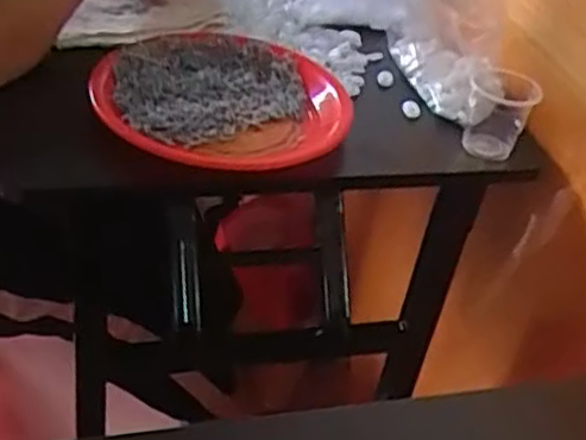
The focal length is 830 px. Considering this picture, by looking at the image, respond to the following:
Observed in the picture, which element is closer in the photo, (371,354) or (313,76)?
(313,76)

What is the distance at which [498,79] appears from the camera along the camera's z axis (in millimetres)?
842

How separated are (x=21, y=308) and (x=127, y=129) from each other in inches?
15.04

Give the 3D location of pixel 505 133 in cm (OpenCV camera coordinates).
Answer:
(20.2, -8.2, 79.7)

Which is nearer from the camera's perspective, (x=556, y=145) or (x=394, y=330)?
(x=556, y=145)

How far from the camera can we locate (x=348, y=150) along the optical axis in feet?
2.415

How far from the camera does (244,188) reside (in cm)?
71.3

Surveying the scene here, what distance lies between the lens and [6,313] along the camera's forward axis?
3.230 feet

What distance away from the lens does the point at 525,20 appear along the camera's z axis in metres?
0.807

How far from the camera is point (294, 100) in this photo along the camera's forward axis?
0.821m

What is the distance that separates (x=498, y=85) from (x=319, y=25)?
236 mm

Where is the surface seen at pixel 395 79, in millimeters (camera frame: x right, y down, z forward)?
(111, -153, 906)

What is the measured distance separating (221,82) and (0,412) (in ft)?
3.166

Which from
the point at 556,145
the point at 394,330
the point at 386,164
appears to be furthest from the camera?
the point at 394,330

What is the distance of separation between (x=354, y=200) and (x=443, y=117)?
49.8cm

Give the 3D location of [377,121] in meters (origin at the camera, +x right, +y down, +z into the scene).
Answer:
(0.084, -0.098, 0.836)

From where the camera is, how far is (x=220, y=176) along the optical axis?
686 millimetres

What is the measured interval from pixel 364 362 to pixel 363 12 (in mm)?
402

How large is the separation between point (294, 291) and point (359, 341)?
0.444 metres

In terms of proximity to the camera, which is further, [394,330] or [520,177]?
[394,330]

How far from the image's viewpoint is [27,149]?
66.9 cm

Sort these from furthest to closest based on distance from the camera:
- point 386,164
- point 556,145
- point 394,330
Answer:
1. point 394,330
2. point 556,145
3. point 386,164

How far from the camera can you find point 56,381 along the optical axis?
148.0 cm
